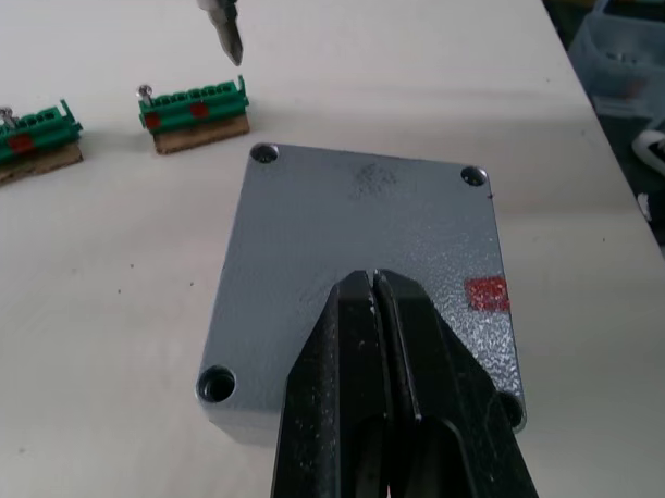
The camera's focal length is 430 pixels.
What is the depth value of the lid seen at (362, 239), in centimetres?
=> approx. 11.1 centimetres
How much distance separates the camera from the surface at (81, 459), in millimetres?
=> approx. 130 millimetres
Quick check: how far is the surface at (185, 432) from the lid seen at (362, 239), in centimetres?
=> approx. 8.7 centimetres
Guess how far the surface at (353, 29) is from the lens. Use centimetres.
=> approx. 25.2 centimetres
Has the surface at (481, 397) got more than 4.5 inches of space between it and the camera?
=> nope
